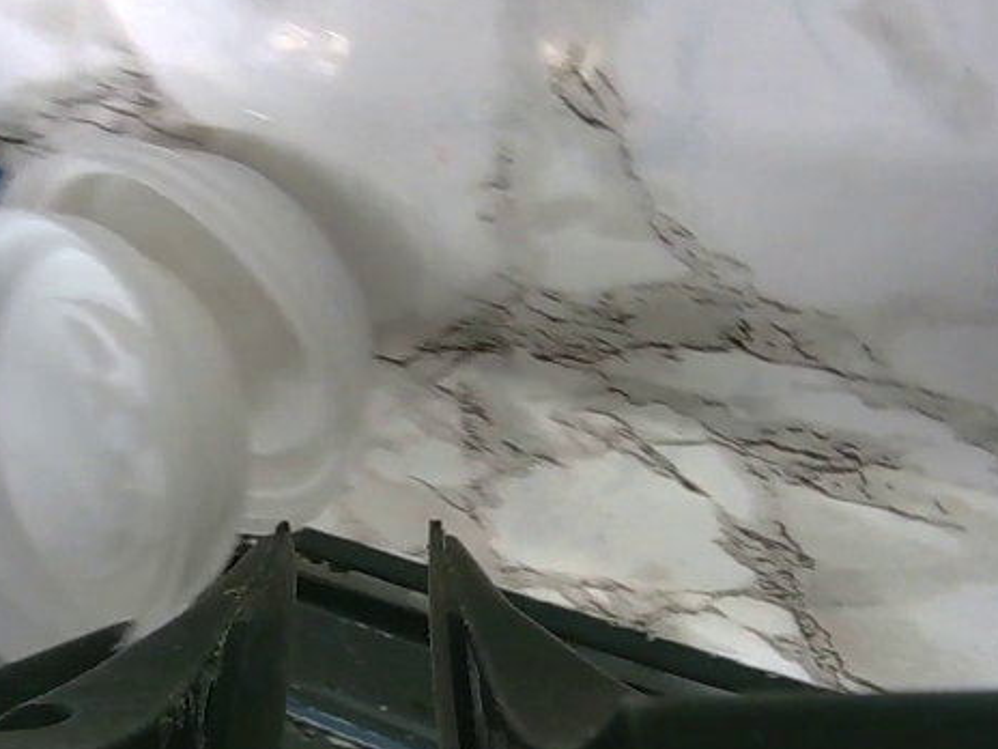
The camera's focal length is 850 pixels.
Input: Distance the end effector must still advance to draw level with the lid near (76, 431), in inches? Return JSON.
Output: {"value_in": 1.4}
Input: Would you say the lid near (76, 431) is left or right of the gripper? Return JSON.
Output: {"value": "left"}
